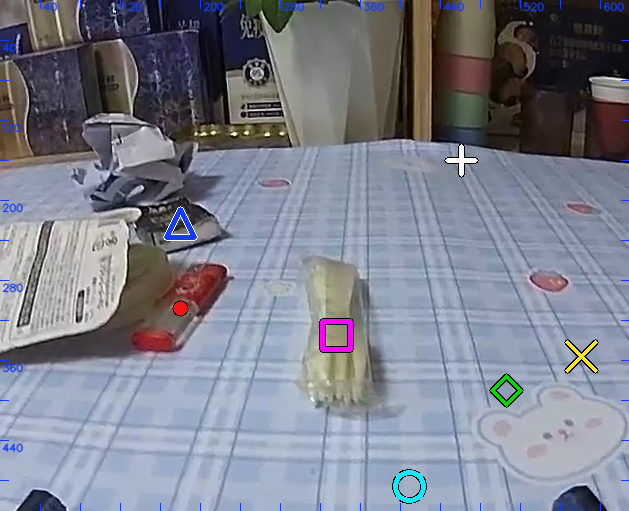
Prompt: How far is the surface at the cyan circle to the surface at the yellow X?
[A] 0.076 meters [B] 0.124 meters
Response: [B]

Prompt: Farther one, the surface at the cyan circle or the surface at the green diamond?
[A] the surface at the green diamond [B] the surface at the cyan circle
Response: [A]

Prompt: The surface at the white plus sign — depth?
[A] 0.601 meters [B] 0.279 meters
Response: [A]

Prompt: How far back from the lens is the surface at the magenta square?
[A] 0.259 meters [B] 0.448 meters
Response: [A]

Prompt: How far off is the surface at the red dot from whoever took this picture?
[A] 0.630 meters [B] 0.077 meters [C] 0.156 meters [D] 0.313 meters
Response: [D]

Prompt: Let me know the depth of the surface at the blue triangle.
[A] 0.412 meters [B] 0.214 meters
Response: [A]

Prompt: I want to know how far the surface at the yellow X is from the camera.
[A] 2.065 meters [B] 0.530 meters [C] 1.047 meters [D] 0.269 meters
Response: [D]

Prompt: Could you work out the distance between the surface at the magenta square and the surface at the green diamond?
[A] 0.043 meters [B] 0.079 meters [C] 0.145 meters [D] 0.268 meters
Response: [B]

